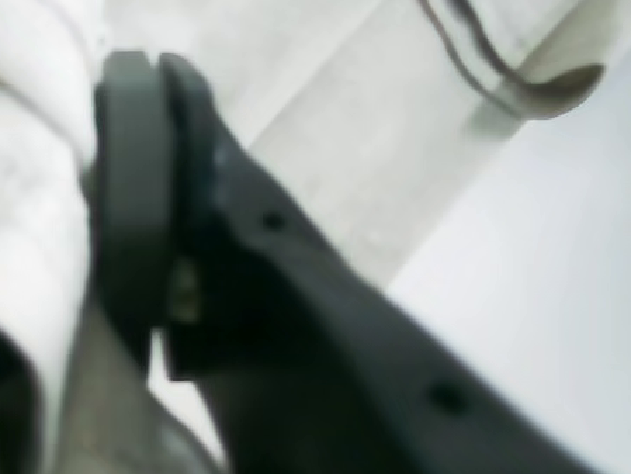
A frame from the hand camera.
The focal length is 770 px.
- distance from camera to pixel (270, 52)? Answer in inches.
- 8.8 inches
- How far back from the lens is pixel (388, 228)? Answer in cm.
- 24.6 centimeters
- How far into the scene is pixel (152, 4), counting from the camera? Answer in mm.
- 206 millimeters
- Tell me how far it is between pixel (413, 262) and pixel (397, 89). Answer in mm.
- 53 millimeters
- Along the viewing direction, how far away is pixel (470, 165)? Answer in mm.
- 258 millimeters
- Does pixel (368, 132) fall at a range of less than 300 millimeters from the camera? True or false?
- true
